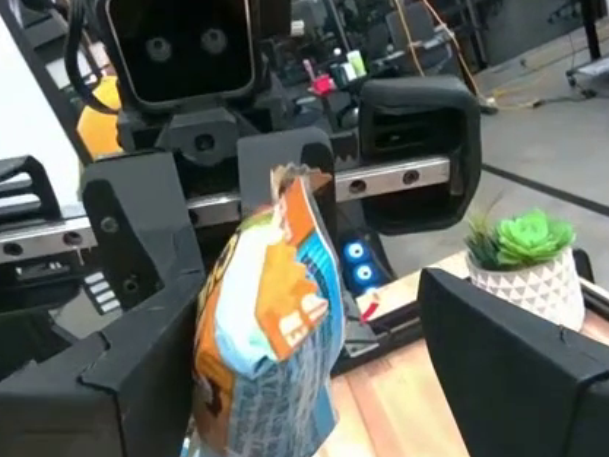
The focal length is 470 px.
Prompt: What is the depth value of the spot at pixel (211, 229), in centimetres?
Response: Approx. 16.0 centimetres

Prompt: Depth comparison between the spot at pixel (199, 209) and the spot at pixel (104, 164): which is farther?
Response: The spot at pixel (199, 209)

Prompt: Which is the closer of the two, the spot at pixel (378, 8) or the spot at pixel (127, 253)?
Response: The spot at pixel (127, 253)

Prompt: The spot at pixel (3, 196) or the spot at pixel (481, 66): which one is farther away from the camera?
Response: The spot at pixel (481, 66)

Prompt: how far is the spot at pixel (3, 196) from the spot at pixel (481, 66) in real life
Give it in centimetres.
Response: Approx. 533.7 centimetres

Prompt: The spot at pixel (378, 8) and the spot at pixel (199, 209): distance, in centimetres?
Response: Approx. 469.4 centimetres

